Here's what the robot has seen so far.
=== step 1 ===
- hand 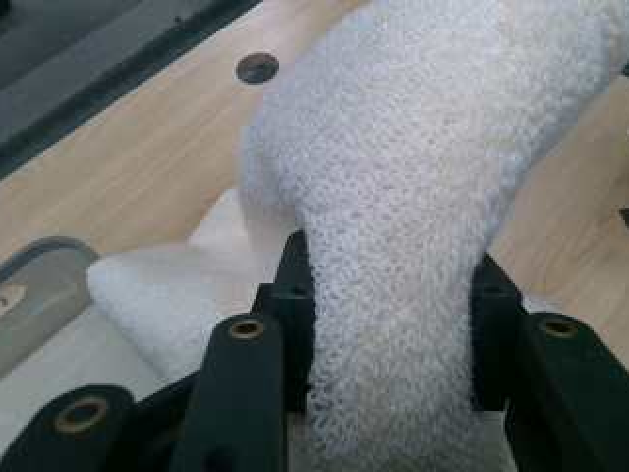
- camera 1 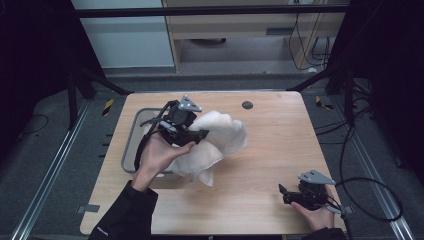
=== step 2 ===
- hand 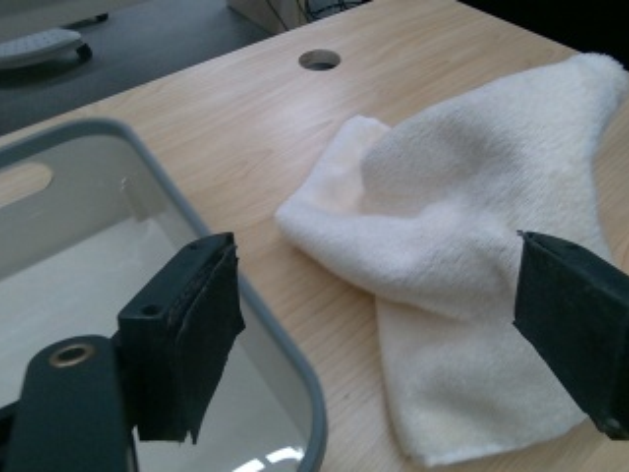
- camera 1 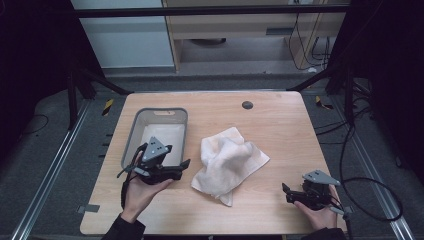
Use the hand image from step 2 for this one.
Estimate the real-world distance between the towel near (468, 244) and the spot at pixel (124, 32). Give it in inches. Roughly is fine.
82 inches

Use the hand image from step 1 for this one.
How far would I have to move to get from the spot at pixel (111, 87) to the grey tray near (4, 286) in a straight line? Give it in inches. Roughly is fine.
Approximately 50 inches.

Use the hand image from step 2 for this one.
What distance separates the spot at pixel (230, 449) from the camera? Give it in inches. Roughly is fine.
Maybe 9 inches.

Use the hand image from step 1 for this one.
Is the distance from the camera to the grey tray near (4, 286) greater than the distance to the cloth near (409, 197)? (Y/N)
Y.

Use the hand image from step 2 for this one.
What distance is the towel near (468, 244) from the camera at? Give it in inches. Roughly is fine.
The camera is 8 inches from the towel near (468, 244).

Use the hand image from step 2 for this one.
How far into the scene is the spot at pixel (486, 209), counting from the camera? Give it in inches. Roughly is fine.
That's 8 inches.

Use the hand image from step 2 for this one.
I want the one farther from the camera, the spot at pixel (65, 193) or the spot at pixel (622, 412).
The spot at pixel (65, 193), it's more distant.

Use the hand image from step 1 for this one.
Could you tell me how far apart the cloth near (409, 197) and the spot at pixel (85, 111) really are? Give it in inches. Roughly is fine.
60 inches

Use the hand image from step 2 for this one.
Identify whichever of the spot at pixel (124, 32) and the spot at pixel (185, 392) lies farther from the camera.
I'd go with the spot at pixel (124, 32).

